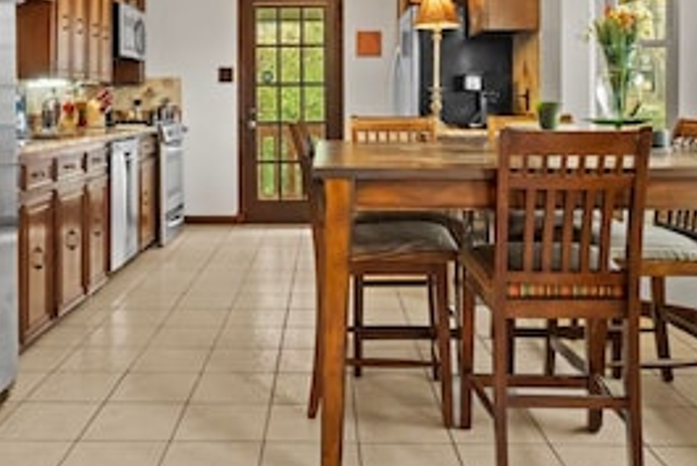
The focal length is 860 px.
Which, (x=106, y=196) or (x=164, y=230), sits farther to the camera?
(x=164, y=230)

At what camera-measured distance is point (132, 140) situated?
224 inches

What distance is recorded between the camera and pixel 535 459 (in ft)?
9.06

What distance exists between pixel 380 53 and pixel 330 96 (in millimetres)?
570

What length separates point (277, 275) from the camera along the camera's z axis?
5.48 m

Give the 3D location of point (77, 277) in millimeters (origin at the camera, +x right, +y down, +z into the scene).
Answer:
(-1423, 221, 4532)

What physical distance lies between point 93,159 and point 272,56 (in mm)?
2947

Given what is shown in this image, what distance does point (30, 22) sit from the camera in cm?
488

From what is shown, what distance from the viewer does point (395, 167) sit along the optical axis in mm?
2421

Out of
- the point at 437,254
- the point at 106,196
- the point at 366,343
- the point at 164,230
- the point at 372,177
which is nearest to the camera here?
the point at 372,177

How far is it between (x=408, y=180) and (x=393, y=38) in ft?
16.9

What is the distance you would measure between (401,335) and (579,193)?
3.46 ft

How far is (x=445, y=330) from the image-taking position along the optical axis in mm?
3070

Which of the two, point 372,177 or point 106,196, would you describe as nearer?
point 372,177

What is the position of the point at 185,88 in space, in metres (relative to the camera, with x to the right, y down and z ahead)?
(-1.43, -1.27, 7.38)

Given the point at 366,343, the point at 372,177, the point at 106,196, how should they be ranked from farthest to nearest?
the point at 106,196, the point at 366,343, the point at 372,177

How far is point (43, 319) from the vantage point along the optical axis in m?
3.99

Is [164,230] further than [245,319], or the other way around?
[164,230]

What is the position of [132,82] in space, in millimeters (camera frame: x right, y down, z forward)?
(-1825, -1271, 7105)

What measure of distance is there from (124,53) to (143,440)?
420cm

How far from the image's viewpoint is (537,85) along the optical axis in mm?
5057

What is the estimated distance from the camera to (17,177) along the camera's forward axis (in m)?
3.26

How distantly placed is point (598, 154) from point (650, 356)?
201cm
